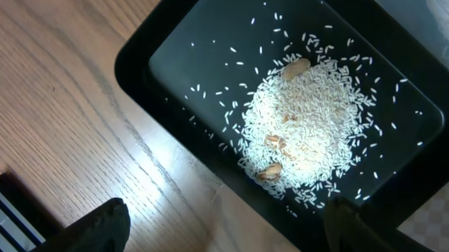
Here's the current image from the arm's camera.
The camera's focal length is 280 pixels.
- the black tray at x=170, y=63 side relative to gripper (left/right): Left.
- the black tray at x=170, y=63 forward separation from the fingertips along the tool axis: 190 millimeters.
